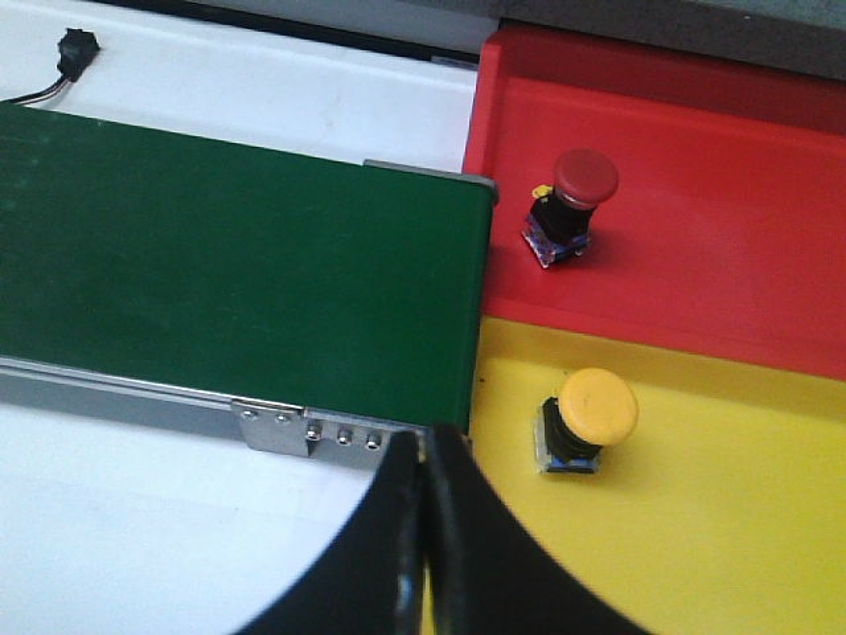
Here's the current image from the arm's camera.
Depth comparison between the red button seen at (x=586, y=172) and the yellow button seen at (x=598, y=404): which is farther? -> That would be the red button.
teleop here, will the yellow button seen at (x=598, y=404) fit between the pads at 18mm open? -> no
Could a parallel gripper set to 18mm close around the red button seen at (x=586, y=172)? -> no
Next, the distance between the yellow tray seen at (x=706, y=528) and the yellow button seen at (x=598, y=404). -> Around 112mm, point to point.
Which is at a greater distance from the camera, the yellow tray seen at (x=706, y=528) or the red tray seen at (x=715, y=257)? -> The red tray is the more distant one.
